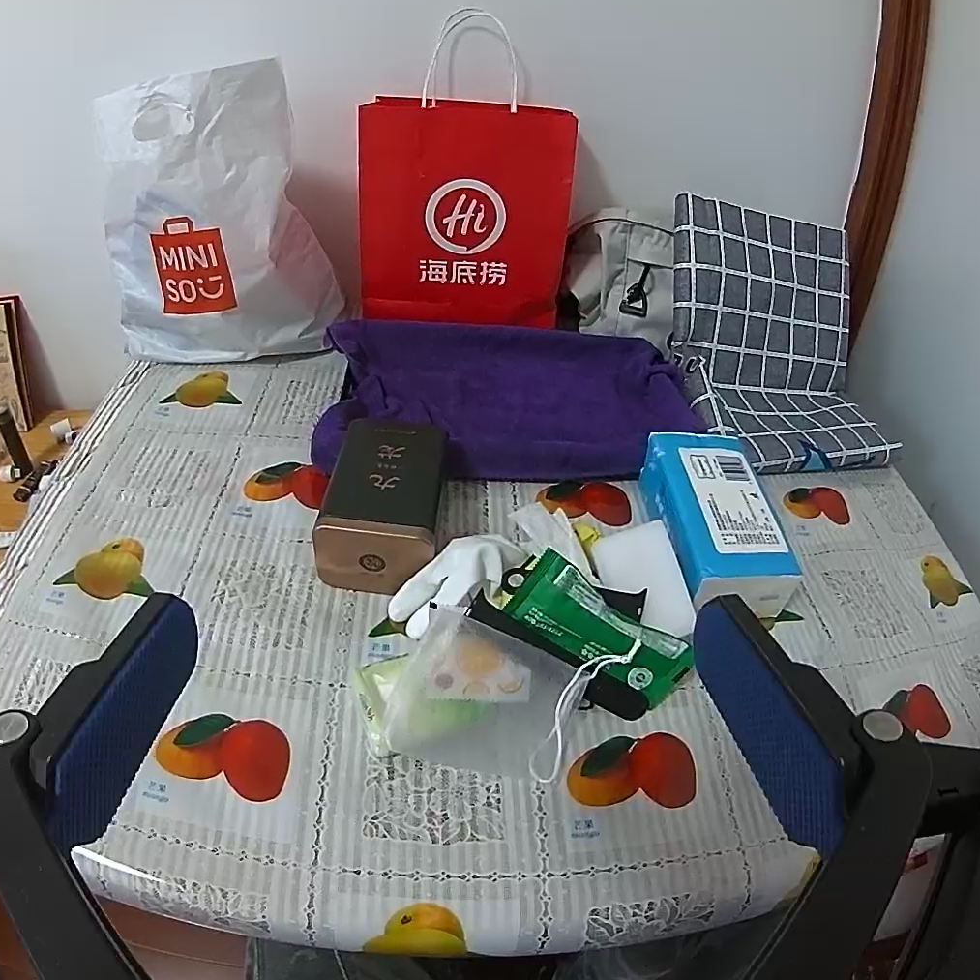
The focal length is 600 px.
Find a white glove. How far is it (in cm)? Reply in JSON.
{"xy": [475, 562], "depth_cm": 36.9}
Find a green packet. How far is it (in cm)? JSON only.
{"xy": [555, 602], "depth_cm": 33.7}
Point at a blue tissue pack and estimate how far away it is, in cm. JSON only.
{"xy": [700, 489], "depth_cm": 42.6}
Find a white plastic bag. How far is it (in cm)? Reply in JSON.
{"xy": [222, 270], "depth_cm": 53.5}
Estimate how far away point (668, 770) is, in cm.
30.2
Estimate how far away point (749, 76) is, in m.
0.608
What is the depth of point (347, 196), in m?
0.697
